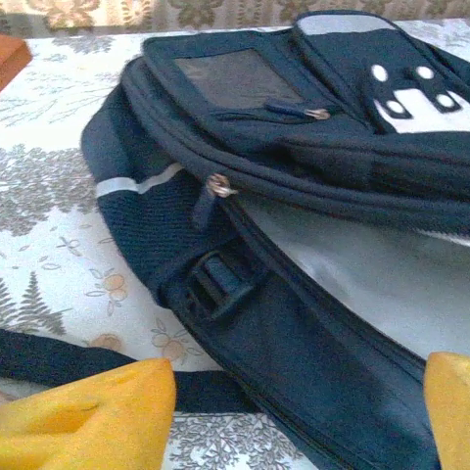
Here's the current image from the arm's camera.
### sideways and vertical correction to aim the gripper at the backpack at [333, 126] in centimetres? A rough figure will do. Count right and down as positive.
3, -2

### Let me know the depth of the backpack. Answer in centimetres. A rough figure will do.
27

